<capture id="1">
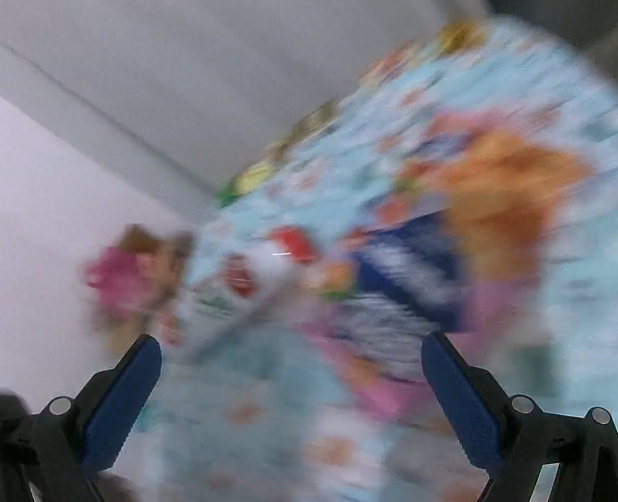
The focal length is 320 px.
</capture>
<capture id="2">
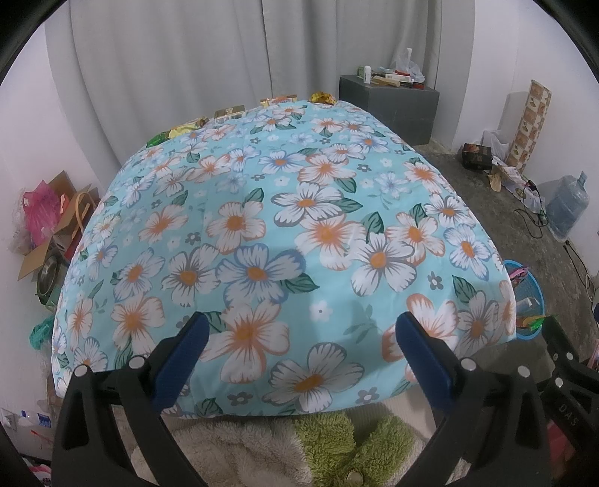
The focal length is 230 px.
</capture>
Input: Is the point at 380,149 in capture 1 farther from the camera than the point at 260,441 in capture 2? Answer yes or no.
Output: Yes.
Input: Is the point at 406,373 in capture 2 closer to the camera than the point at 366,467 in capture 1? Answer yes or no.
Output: Yes.
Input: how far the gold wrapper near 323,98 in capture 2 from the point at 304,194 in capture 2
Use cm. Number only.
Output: 37.0
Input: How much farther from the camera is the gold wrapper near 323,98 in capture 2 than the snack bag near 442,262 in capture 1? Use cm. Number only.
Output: 22.0
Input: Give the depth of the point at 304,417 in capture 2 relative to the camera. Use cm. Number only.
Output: 16.2
